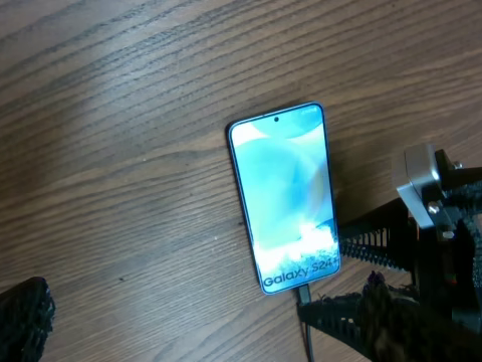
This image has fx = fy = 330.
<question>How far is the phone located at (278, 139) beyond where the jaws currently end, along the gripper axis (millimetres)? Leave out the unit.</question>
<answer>170</answer>
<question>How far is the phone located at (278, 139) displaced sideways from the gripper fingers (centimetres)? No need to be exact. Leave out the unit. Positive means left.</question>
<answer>-5</answer>
